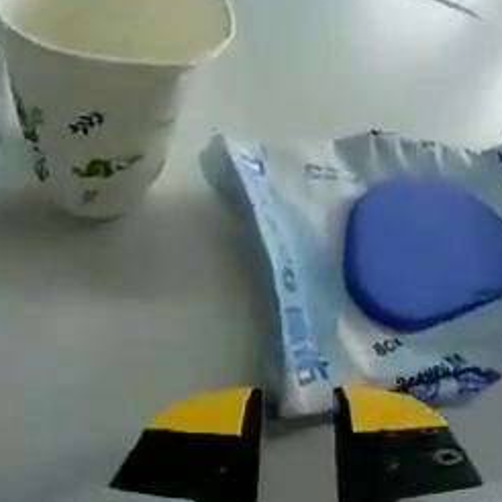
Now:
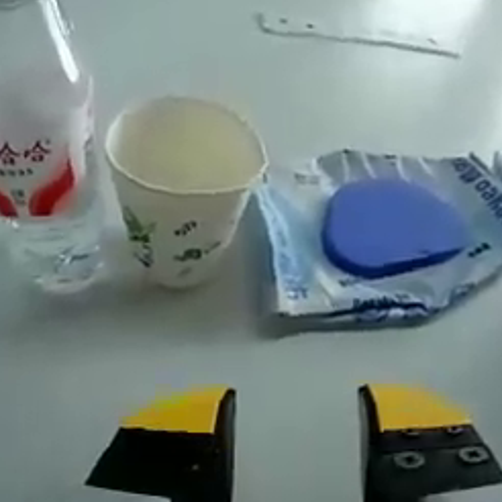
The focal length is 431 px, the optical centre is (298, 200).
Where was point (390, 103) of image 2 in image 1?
[399, 40]
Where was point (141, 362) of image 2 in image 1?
[13, 320]
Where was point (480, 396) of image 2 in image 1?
[475, 424]
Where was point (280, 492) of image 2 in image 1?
out of view
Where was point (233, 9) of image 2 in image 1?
out of view
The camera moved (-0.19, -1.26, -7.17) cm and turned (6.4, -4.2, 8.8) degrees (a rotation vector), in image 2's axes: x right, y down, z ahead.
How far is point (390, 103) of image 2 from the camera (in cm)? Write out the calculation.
Same point in image 1: (399, 40)
Lens distortion: too large to triangulate
Depth by eye: about 41.3 cm
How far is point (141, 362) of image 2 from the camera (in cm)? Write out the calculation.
Same point in image 1: (13, 320)
Lens distortion: too large to triangulate
Depth by eye: about 18.7 cm
